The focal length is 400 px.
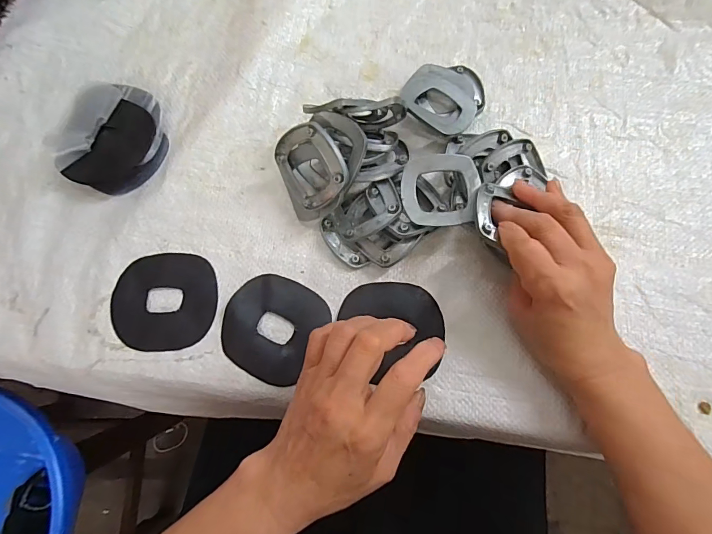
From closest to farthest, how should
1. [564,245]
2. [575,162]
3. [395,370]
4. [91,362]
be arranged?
[395,370], [564,245], [91,362], [575,162]

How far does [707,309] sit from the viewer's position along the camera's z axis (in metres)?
0.318

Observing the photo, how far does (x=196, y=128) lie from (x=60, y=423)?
88.9 centimetres

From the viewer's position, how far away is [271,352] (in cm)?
30.9

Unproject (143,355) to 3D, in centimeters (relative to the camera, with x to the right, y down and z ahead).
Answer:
(-16.5, 6.7, 31.3)

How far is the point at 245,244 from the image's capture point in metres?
0.333

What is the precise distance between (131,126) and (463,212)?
296 mm

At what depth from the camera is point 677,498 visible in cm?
24.1

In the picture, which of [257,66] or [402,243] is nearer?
[402,243]

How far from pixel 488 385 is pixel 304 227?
0.190 meters

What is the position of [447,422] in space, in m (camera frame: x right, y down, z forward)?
(0.068, 0.113, 0.304)

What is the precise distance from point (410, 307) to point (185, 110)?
0.272m

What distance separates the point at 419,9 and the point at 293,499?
1.411 feet

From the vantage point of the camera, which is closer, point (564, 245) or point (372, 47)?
point (564, 245)

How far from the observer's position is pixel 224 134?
350 millimetres

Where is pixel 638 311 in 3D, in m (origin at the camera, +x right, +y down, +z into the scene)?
(0.220, 0.033, 0.317)

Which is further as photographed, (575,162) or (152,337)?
(575,162)

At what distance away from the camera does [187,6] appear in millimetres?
389

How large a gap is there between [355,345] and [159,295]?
178 mm

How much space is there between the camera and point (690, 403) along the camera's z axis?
30.3cm

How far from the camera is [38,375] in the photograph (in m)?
0.316

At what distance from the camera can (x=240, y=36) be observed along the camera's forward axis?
0.370 metres

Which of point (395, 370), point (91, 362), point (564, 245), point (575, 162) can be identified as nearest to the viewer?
point (395, 370)
